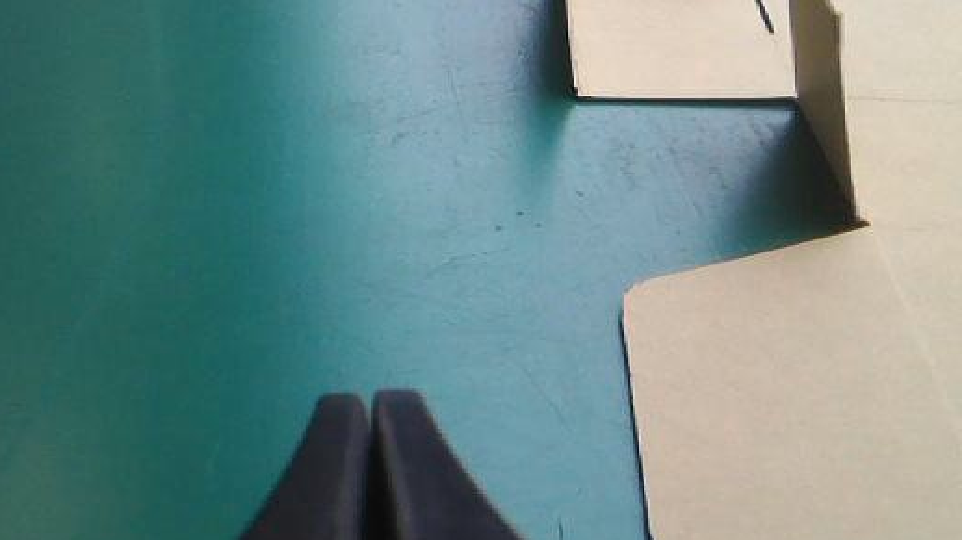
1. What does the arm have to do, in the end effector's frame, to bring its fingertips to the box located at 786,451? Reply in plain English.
Using the gripper's own axes, the move from the fingertips to the box located at 786,451 is 137 mm to the right, 104 mm down and 150 mm forward.
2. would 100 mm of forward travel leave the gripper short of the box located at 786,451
Yes.
